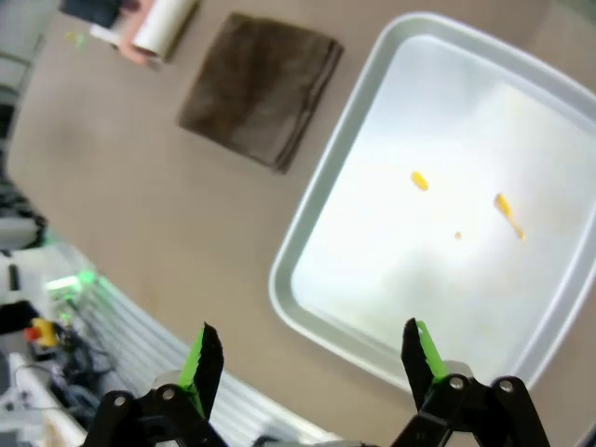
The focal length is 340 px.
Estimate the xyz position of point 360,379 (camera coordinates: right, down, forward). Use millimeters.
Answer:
(69, 163, 343)

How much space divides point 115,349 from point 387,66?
2.439ft

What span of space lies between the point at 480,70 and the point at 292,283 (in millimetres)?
302

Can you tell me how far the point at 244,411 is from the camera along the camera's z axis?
1.849ft

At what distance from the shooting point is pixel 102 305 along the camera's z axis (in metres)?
0.661

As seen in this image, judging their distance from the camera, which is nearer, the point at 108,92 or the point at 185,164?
the point at 185,164

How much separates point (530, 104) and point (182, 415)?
37.9cm

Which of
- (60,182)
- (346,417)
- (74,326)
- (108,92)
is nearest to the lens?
(346,417)

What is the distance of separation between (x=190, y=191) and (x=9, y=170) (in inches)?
22.68

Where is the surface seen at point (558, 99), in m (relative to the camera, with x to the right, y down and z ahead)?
(0.272, -0.137, 0.261)

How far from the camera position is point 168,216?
1.374 feet

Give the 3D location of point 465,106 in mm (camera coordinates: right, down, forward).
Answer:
(169, -124, 299)

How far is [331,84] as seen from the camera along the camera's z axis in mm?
344

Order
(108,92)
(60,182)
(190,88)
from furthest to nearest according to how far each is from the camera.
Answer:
(60,182) → (108,92) → (190,88)

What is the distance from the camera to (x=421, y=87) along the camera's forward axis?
0.312 metres

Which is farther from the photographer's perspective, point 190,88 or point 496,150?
point 190,88

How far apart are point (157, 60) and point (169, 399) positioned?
1.518 ft

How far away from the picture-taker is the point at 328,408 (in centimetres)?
35.7

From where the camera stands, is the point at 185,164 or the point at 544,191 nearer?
the point at 544,191

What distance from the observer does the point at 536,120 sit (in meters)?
0.274

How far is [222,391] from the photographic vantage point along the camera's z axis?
579 mm

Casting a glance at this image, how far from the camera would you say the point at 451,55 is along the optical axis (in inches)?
11.77

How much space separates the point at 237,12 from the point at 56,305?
0.703 m
